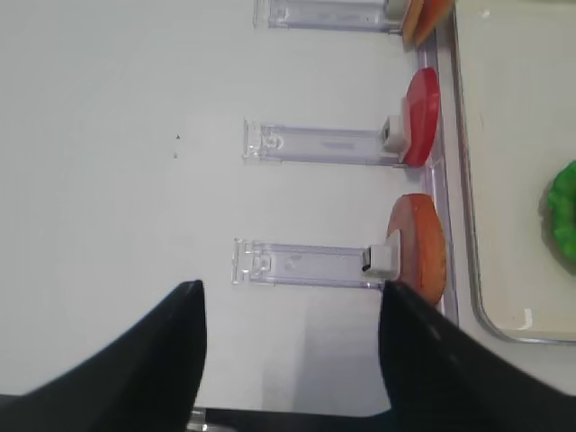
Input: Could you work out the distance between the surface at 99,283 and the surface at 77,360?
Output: Estimated: 0.060 metres.
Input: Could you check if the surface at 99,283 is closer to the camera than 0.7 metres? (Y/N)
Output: Y
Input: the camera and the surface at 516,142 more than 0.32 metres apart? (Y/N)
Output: Y
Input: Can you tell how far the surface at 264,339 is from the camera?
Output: It's about 0.351 metres away.
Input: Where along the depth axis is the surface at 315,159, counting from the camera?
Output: Roughly 0.407 metres.
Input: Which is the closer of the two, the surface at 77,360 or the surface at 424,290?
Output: The surface at 424,290, by the look of it.
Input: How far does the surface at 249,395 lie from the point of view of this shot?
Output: About 0.336 metres from the camera.
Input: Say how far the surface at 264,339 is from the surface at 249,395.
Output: ~0.041 metres
